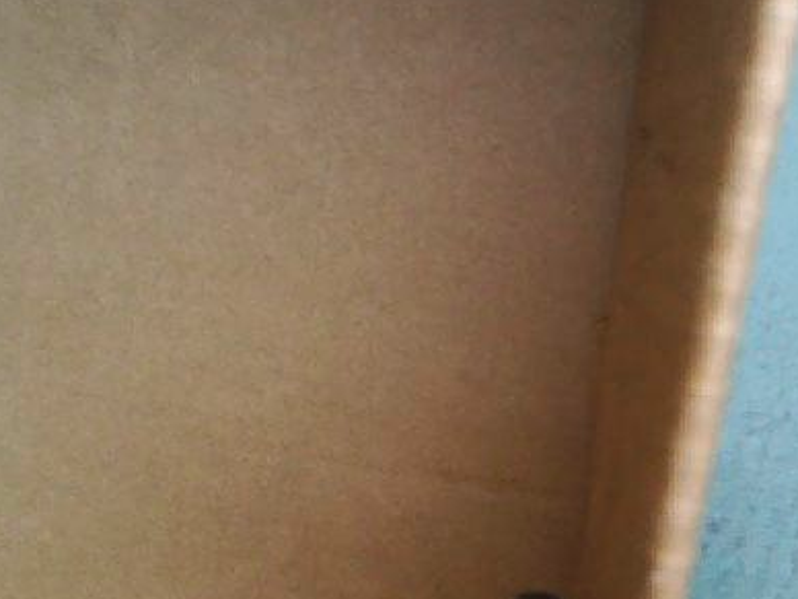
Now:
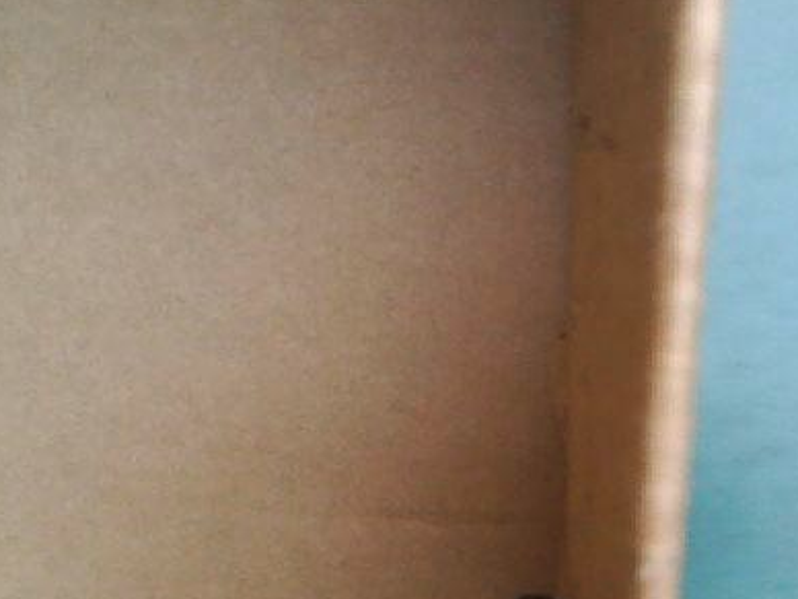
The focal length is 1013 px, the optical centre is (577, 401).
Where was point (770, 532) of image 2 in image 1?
out of view
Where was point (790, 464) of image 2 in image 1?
out of view
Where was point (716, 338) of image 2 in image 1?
out of view
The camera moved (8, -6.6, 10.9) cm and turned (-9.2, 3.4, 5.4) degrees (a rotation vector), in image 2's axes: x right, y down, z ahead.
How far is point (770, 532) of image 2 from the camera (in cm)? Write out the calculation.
Match in image 1: out of view, so can't triangulate
Estimated depth ≈ 18.2 cm
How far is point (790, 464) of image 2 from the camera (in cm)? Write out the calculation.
Match in image 1: out of view, so can't triangulate
Estimated depth ≈ 18.1 cm
